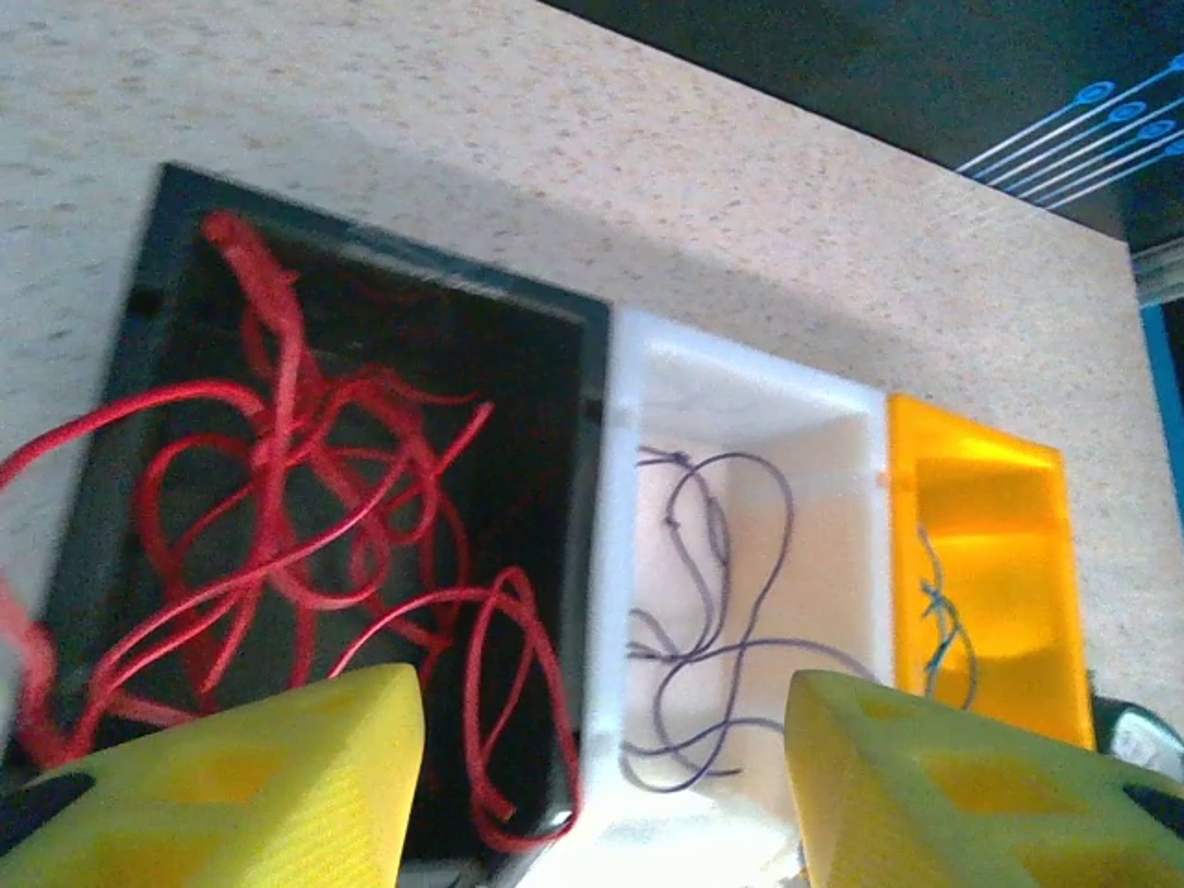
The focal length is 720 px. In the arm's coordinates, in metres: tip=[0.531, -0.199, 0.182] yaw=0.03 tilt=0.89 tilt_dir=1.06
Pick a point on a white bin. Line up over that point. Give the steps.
White bin: at (692, 393)
Spot straight below the gripper: (331, 660)
Gap right in the image ≈ 0.103 m
Gap up in the image ≈ 0.090 m
Image right, in the arm's axes = (cos(yaw), sin(yaw)) = (cos(0.03), sin(0.03)) = (1.000, 0.030)
Image up, in the arm's axes = (-sin(yaw), cos(yaw)) = (-0.030, 1.000)
Move = gap right × image right + gap up × image up = 0.103 × (1.000, 0.030) + 0.090 × (-0.030, 1.000) = (0.100, 0.093) m
Goal = tip + move = (0.531, -0.199) + (0.100, 0.093) = (0.631, -0.106) m
Length of the move = √(0.100² + 0.093²) = 0.137 m
Lined up to begin with (within 0.02 m)? 0.137 ≥ 0.02, so no
